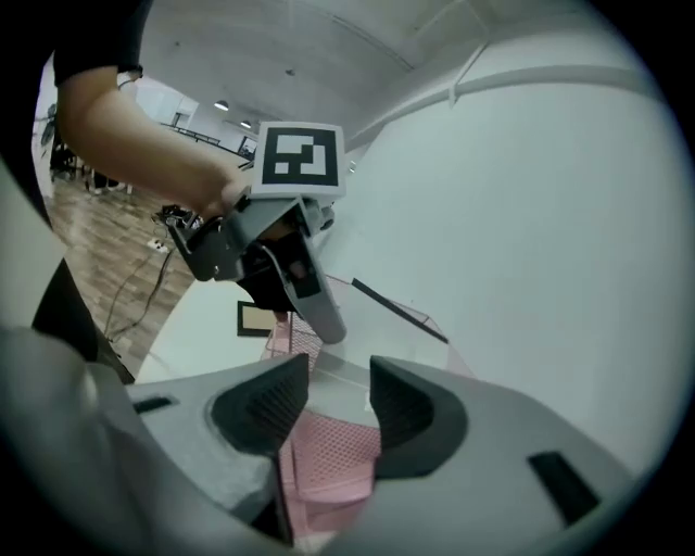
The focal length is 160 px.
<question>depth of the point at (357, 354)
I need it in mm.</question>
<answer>158mm</answer>
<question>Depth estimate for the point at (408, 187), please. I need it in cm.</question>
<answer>69.4cm</answer>
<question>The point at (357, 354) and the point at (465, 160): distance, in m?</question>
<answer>0.738m</answer>
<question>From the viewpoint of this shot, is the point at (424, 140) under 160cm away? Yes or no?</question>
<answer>yes</answer>
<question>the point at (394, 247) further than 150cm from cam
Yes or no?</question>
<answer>no</answer>
